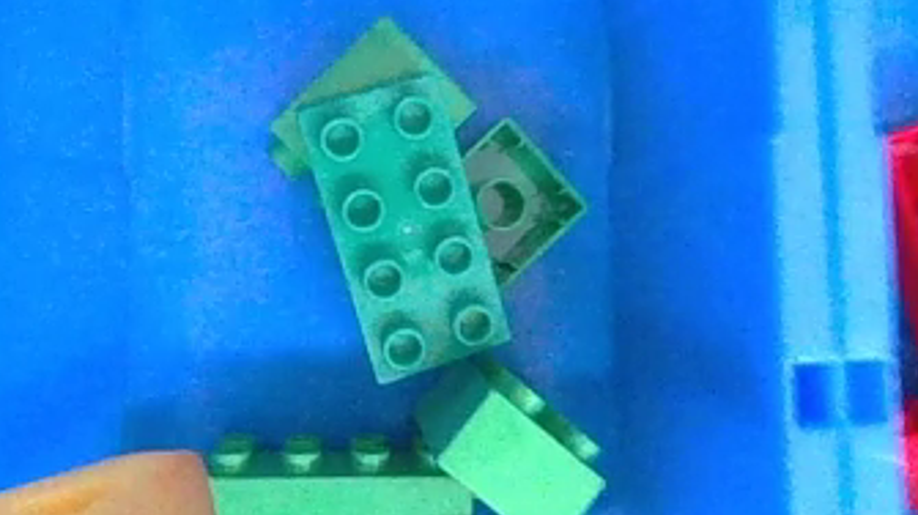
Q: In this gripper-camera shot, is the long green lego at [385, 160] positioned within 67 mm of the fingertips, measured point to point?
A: nope
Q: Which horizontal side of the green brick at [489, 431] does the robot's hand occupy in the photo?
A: right
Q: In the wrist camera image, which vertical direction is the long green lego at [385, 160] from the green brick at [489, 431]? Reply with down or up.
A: up
